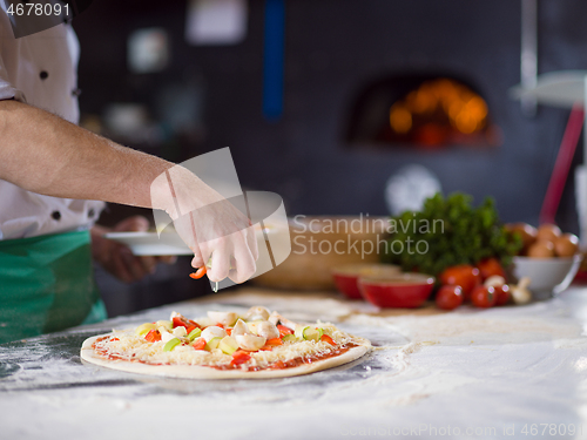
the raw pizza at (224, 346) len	0.36 meters
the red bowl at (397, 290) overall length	0.12 meters
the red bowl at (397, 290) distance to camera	1.35 meters
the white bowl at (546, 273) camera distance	1.49 meters
